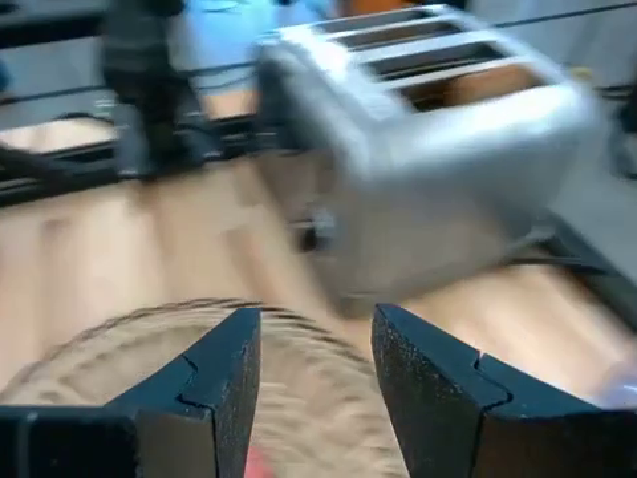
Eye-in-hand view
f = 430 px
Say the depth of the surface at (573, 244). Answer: The surface at (573, 244) lies at roughly 18.8 in from the camera.
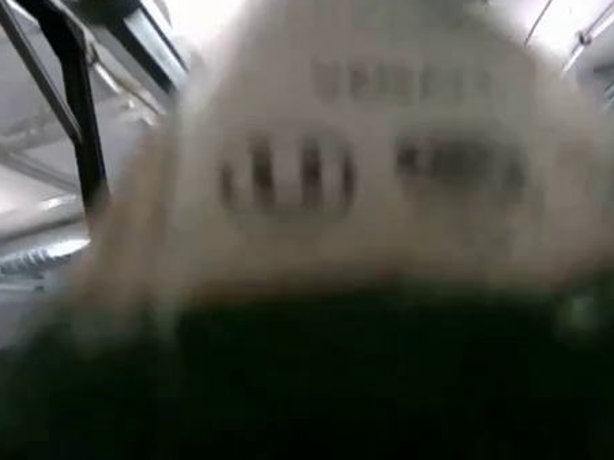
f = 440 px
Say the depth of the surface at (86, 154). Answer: The surface at (86, 154) lies at roughly 27.9 in from the camera.
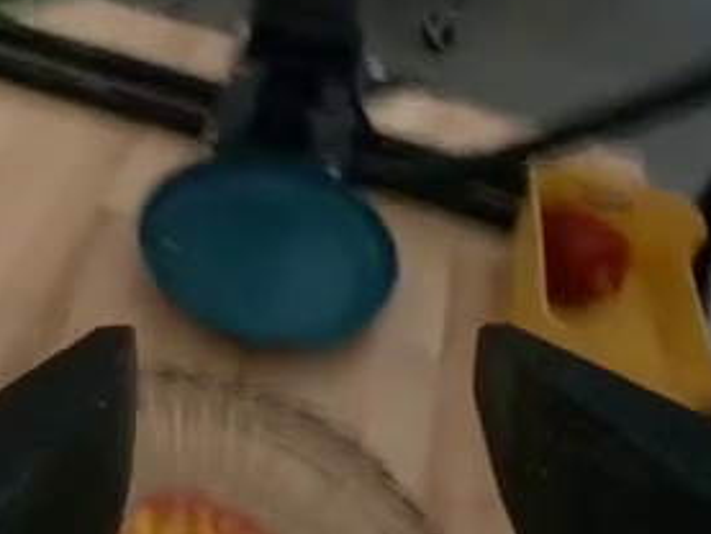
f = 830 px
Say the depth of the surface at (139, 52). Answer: The surface at (139, 52) lies at roughly 31.0 in from the camera.
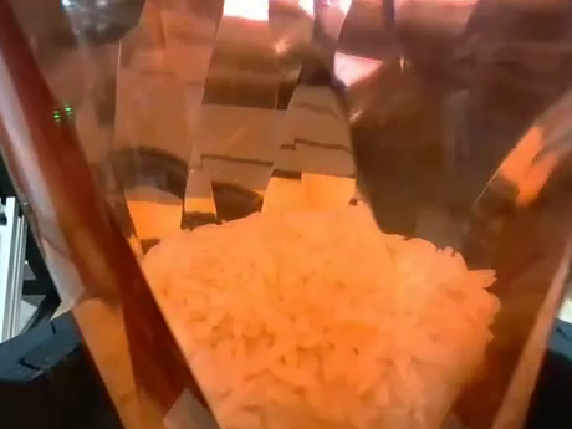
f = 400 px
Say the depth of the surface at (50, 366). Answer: The surface at (50, 366) lies at roughly 2.3 in from the camera.
